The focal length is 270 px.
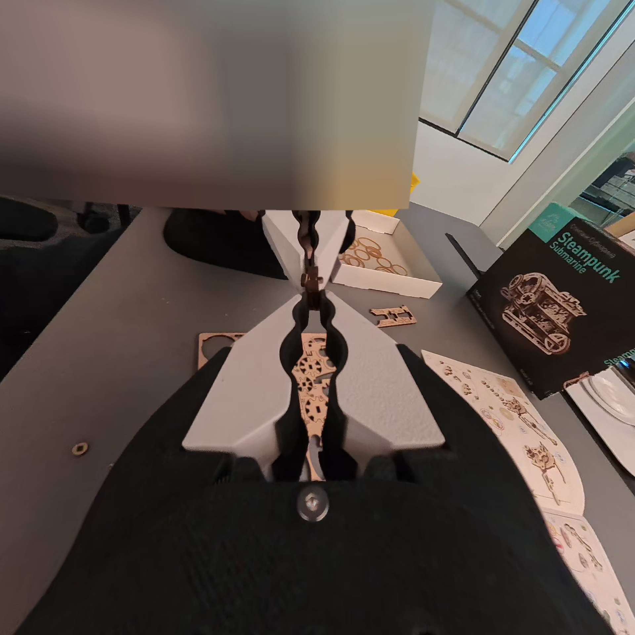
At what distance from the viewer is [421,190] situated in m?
2.87

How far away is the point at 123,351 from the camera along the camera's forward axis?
0.21 metres

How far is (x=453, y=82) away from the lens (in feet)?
7.71

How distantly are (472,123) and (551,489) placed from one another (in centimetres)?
334.1

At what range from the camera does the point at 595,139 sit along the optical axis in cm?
232.2

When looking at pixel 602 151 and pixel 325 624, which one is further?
pixel 602 151

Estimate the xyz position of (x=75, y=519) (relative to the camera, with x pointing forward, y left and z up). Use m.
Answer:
(0.143, 0.130, -0.109)

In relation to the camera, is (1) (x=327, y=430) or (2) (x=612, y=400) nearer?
(1) (x=327, y=430)

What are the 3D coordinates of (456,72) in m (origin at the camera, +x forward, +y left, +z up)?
(2.303, -1.199, 2.117)

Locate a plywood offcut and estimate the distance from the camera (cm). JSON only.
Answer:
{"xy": [395, 316], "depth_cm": 35.8}

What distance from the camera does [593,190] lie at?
108.09 inches

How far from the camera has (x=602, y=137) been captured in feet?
7.93

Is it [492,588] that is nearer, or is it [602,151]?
[492,588]

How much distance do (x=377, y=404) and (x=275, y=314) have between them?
5.8 cm

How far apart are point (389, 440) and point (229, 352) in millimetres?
59

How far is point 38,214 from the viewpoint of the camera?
404 millimetres

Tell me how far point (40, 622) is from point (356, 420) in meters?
0.06

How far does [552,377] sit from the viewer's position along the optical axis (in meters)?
0.33
